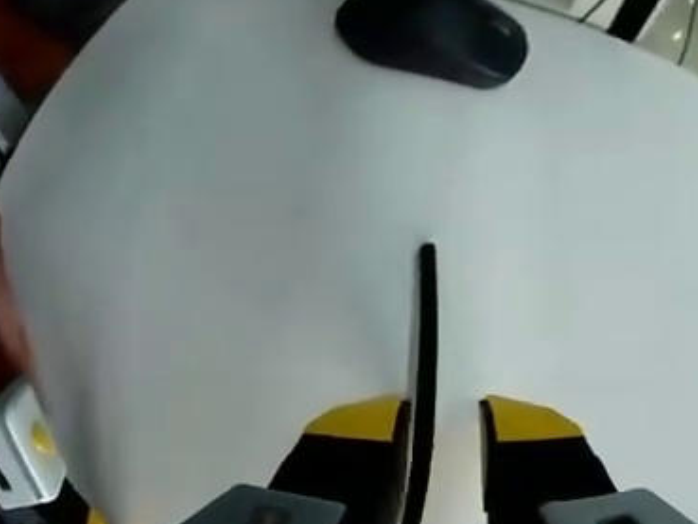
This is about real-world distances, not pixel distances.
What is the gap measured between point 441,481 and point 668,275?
0.461 ft

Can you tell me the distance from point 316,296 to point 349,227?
30mm

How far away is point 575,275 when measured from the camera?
0.489 feet

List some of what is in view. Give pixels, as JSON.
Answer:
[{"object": "cable", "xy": [424, 303]}]

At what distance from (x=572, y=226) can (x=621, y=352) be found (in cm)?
6.1

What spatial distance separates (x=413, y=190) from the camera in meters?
0.16

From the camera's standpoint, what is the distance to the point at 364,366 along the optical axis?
0.458 ft

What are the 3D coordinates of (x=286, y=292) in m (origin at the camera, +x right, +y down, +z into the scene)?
(-0.023, 0.012, 0.149)

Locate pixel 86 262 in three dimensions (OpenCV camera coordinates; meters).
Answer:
(-0.119, 0.005, 0.151)

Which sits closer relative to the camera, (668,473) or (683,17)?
(668,473)

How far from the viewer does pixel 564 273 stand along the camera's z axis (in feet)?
0.49

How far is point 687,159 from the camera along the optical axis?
17.0 cm

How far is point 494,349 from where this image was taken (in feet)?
0.46

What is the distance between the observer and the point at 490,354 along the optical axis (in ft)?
0.46

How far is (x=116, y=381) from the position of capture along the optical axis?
5.34 inches

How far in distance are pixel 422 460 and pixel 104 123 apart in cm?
21.2

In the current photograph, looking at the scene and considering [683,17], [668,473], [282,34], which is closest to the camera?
[668,473]

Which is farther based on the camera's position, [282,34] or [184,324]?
[282,34]
